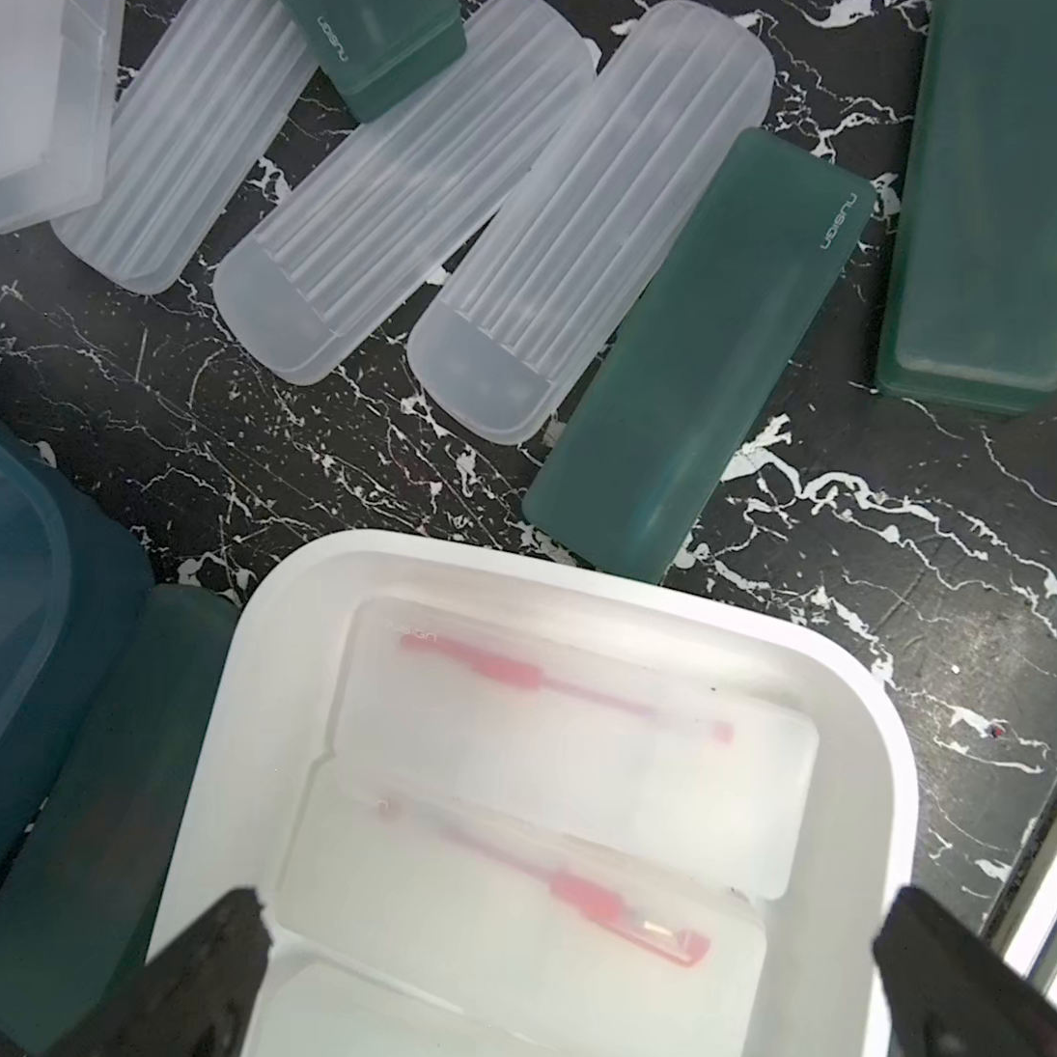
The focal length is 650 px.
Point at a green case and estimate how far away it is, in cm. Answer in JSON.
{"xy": [711, 333], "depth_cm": 28.5}
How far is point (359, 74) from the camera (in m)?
0.30
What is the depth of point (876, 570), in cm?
28.6
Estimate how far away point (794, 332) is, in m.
0.28
